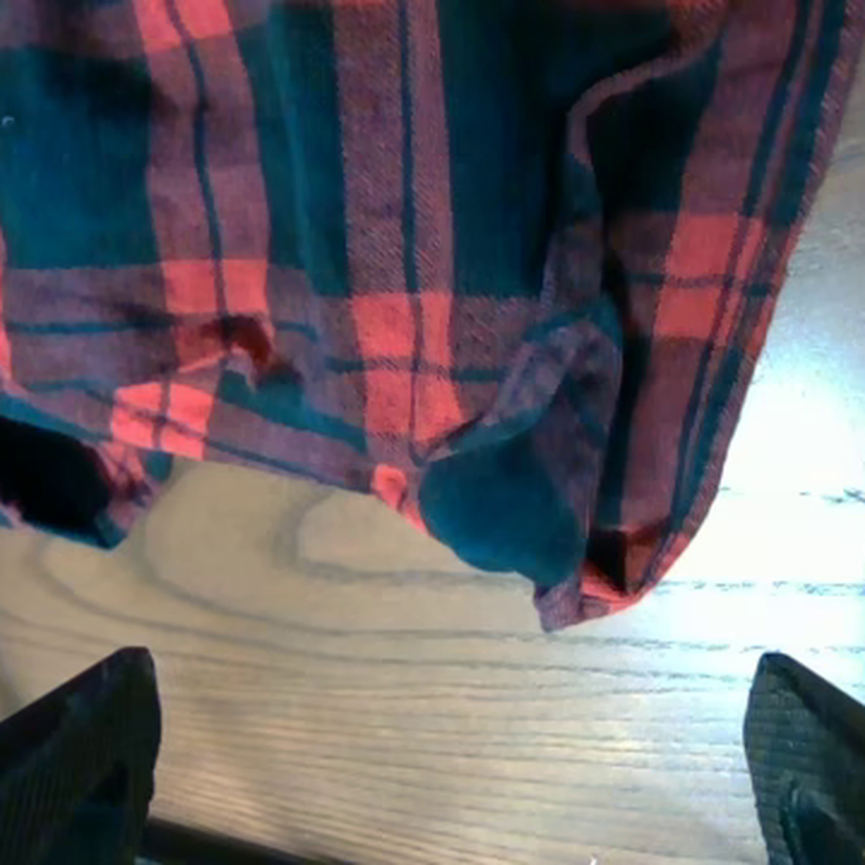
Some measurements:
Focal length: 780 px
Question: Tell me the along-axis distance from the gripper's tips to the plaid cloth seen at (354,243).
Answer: 7.9 cm

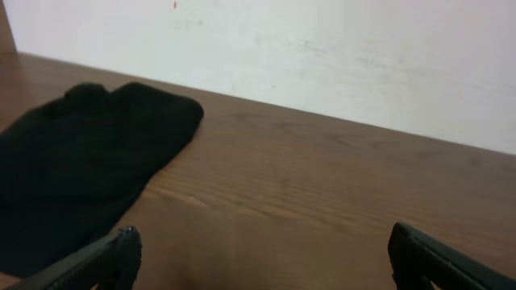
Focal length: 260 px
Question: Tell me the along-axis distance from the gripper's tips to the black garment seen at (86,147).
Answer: 20.0 cm

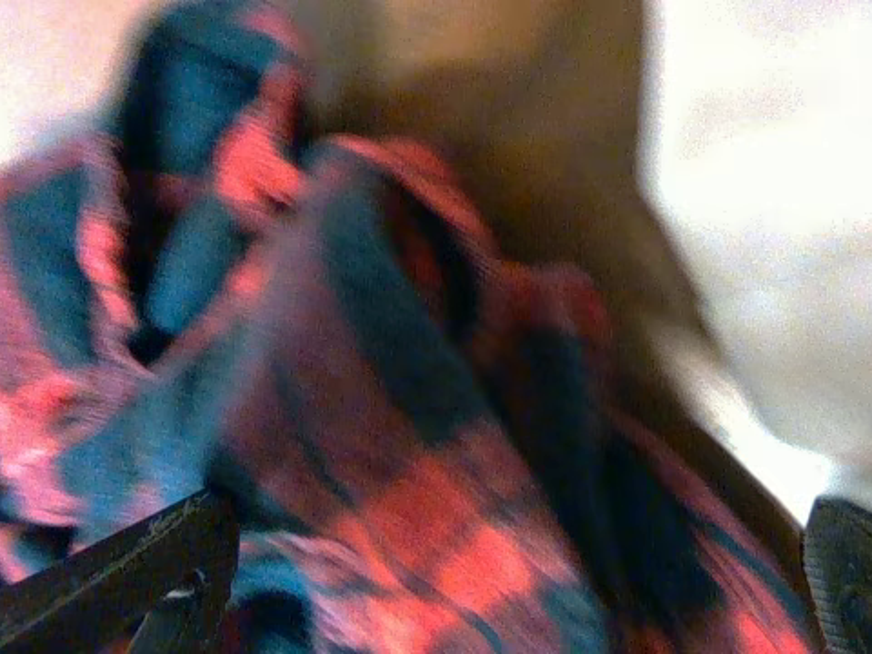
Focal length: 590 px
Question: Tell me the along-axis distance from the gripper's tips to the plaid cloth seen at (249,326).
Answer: 1.0 cm

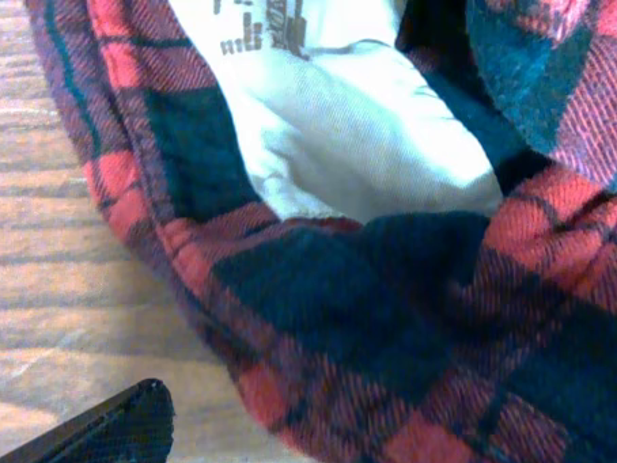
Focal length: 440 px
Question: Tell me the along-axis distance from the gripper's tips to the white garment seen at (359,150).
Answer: 3.6 cm

